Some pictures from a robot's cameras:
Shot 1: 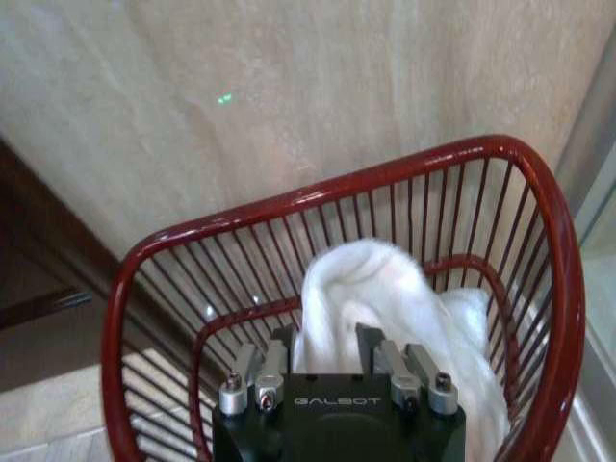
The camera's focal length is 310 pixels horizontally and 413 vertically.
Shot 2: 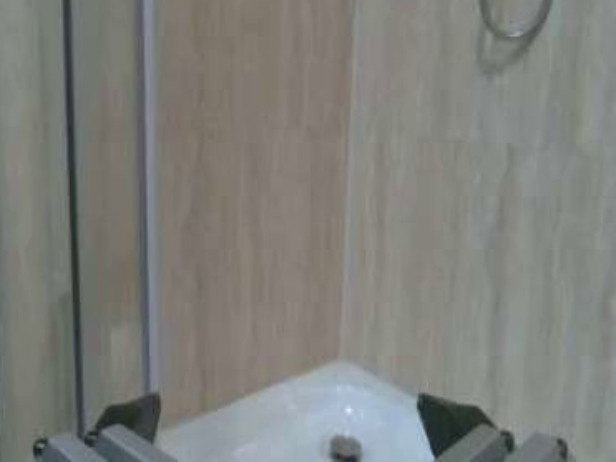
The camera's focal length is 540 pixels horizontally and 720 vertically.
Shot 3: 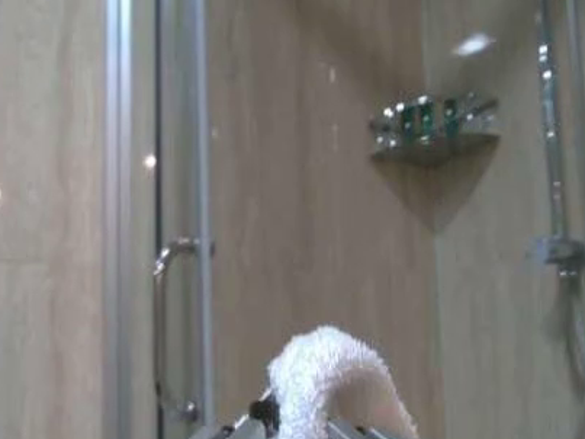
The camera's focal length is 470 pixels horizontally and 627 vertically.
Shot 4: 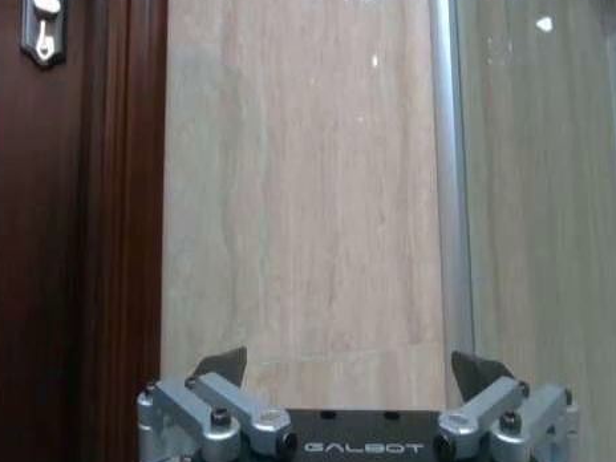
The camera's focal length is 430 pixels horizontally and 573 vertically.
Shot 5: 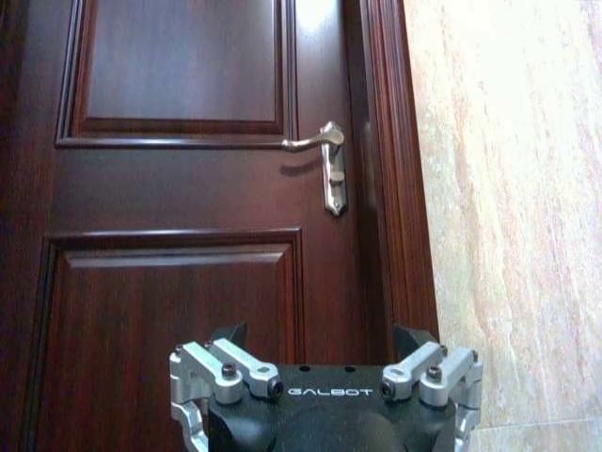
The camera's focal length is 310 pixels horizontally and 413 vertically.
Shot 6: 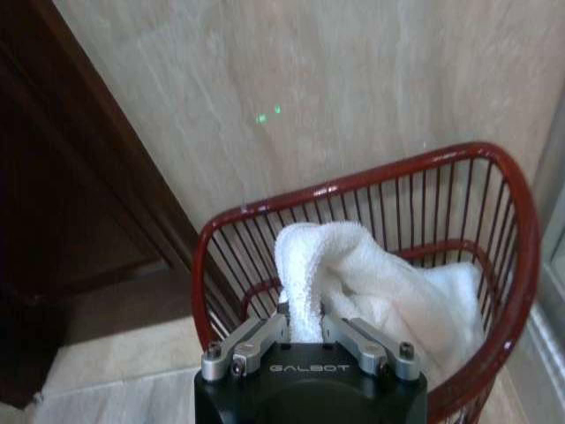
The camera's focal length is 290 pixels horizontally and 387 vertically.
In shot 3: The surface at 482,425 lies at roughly 113.5 centimeters from the camera.
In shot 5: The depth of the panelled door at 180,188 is 55.6 centimeters.
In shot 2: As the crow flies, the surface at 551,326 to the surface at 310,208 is 53.8 centimeters.
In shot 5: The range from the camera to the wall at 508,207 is 51.9 centimeters.
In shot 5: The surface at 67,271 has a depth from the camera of 50.7 centimeters.
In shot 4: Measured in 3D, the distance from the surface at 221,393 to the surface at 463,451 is 7.7 centimeters.
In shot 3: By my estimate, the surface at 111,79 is 94.6 centimeters from the camera.
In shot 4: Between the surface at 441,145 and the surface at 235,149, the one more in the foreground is the surface at 235,149.
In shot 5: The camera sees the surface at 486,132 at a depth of 54.4 centimeters.
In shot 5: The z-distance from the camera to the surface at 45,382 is 47.4 centimeters.
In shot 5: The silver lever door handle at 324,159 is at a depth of 59.5 centimeters.
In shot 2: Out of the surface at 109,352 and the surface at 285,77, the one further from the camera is the surface at 285,77.
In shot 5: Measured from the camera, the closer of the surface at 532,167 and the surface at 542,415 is the surface at 542,415.
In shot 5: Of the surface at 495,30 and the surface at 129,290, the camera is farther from the surface at 495,30.
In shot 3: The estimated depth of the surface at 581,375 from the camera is 95.2 centimeters.
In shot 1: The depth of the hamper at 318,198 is 28.9 centimeters.
